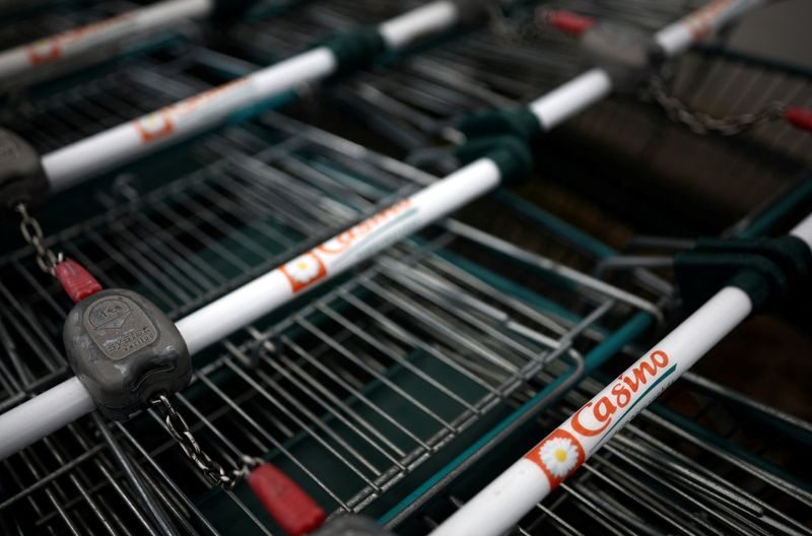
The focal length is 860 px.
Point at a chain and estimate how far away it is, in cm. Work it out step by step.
Position in the image: (706, 119)
Edge pixels: (644, 95), (780, 118)
Apparent size = √((780 - 644)² + (118 - 95)²) = 138 px
Physical size ≈ 12.5 cm
Distance from the camera = focal length · physical size / apparent size = 860 · 12.5 / 138 = 77.9 cm
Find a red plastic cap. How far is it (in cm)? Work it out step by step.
Position in the image: (569, 21)
Edge pixels: (547, 17), (593, 25)
Apparent size = √((593 - 547)² + (25 - 17)²) = 47 px
Physical size ≈ 4.6 cm
Distance from the camera = focal length · physical size / apparent size = 860 · 4.6 / 47 = 84.2 cm
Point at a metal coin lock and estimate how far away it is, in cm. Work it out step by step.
Position in the image: (125, 351)
Edge pixels: (78, 303), (164, 393)
Apparent size = √((164 - 78)² + (393 - 303)²) = 124 px
Physical size ≈ 7.1 cm
Distance from the camera = focal length · physical size / apparent size = 860 · 7.1 / 124 = 49.2 cm
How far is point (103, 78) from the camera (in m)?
0.96
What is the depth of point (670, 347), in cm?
52.0
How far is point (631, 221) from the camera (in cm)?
101.2
